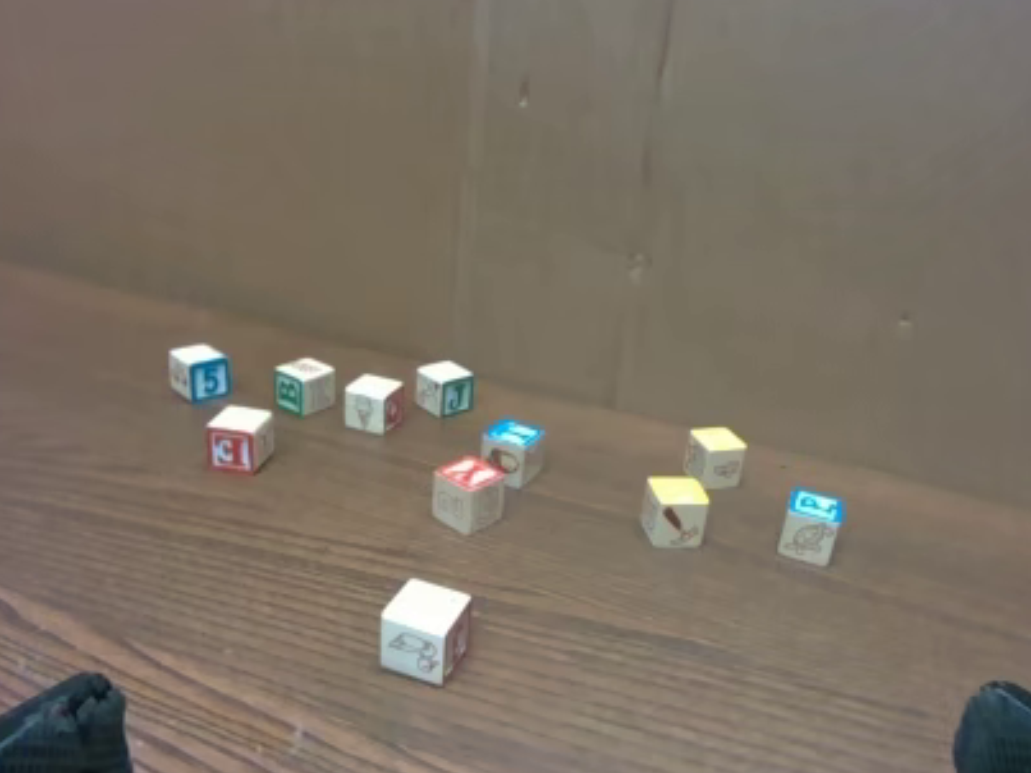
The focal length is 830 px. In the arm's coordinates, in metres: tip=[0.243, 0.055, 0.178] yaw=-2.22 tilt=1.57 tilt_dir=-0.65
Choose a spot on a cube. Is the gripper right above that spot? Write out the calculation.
Cube: pixel (420, 641)
Going straight down, the gripper lands: below the image
Offset right in the image ≈ -0.043 m
Offset up in the image ≈ 0.210 m
Image right, in the arm's axes = (cos(yaw), sin(yaw)) = (cos(-2.22), sin(-2.22)) = (-0.605, -0.797)
Image up, in the arm's axes = (-sin(yaw), cos(yaw)) = (0.797, -0.605)
Move = offset right × image right + offset up × image up = -0.043 × (-0.605, -0.797) + 0.210 × (0.797, -0.605) = (0.193, -0.093) m
Goal = tip + move = (0.243, 0.055) + (0.193, -0.093) = (0.436, -0.038) m
Length of the move = √(0.193² + (-0.093)²) = 0.214 m
Lined up (within 0.02 m)? 0.214 ≥ 0.02, so no
